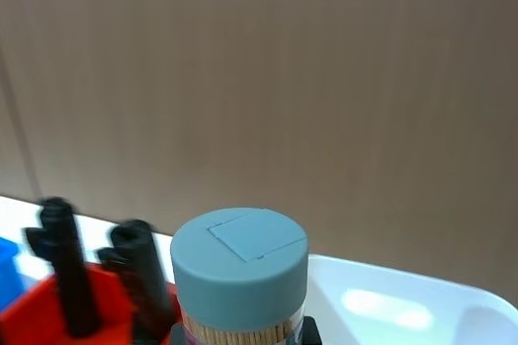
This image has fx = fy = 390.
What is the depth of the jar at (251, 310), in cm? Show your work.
True size ≈ 4.0 cm
Edge pixels: (183, 317), (303, 305)
Size in pixels = √((303 − 183)² + (317 − 305)²) = 121 px
Depth = focal length × true size ÷ size in pixels = 390 × 4.0 ÷ 121 = 12.9 cm
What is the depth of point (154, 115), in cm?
53.2
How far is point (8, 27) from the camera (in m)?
0.554
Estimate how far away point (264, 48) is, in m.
0.437
